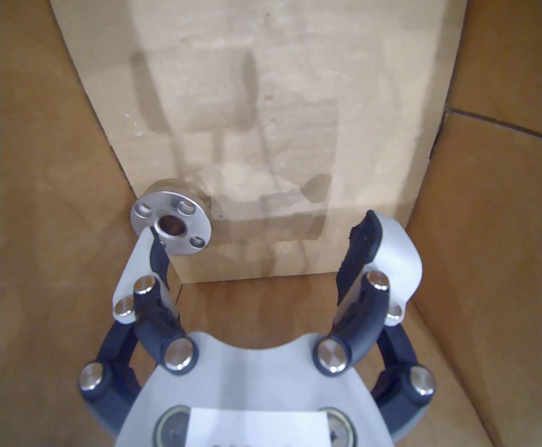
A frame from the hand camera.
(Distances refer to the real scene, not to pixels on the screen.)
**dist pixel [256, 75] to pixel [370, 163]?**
~3.7 inches

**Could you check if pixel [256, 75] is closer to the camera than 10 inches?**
yes

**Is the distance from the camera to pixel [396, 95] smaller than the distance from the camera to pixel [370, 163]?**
yes

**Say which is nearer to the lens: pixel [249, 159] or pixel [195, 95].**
pixel [195, 95]

